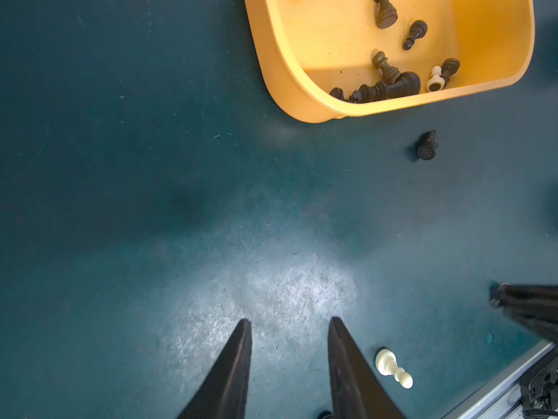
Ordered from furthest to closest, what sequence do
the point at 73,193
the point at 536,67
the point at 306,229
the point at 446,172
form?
the point at 536,67 > the point at 446,172 > the point at 306,229 > the point at 73,193

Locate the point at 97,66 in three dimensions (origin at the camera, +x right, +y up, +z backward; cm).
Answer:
(-11.2, 8.3, -14.8)

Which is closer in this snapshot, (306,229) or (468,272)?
(306,229)

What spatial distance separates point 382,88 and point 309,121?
0.075 metres

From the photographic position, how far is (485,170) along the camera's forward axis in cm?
26.7

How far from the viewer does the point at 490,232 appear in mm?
275

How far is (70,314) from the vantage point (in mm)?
149

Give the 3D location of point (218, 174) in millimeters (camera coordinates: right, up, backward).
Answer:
(-43, 24, -173)

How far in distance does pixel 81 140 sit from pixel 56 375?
0.132 metres

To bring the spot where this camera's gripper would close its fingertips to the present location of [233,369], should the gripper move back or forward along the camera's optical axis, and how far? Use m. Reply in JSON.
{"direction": "back", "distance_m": 0.026}

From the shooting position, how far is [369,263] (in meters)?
0.218

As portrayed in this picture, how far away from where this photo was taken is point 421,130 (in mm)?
234

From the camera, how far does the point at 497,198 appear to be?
27.7 cm

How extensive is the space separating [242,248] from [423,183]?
19.5cm

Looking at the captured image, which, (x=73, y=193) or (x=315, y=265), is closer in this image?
(x=73, y=193)

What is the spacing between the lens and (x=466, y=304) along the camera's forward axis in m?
0.264

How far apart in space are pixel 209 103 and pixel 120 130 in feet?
0.194

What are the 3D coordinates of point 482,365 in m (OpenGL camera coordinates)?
(0.250, -0.178, -0.279)

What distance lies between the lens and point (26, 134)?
0.139 meters

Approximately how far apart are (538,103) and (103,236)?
51.0 centimetres

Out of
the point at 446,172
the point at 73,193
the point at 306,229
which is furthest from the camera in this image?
the point at 446,172

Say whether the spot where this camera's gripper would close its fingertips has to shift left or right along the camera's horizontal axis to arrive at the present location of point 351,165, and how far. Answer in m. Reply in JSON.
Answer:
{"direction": "right", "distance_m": 0.062}

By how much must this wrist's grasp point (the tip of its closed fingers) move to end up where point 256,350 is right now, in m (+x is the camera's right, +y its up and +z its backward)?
(-0.022, -0.054, -0.090)

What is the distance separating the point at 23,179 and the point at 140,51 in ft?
0.325

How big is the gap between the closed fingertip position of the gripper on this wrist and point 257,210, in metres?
0.101

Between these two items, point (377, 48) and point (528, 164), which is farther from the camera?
point (528, 164)

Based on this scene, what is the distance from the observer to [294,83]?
132mm
